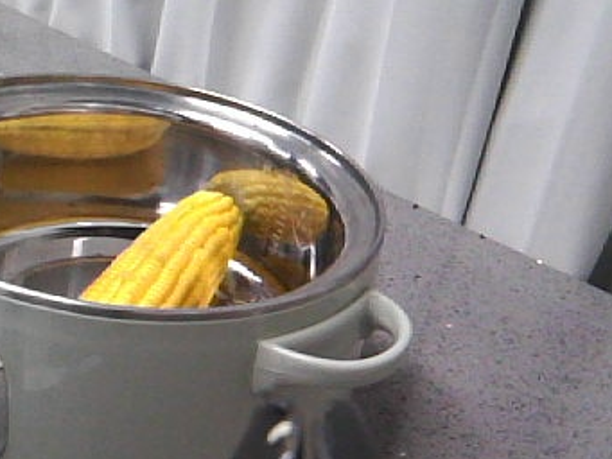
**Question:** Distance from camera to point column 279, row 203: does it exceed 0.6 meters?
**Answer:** Nope.

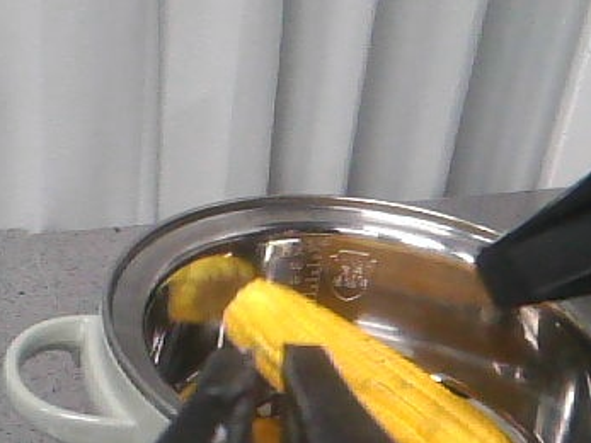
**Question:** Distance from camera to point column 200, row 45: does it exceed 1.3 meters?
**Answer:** Nope.

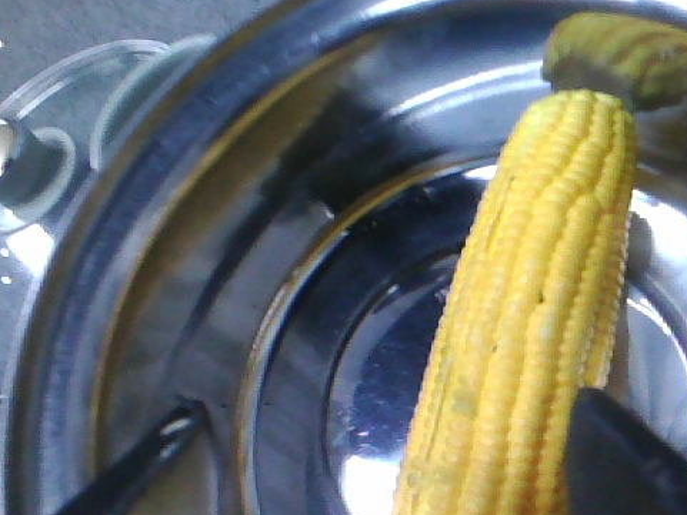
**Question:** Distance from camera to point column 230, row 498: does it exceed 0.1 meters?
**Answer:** Yep.

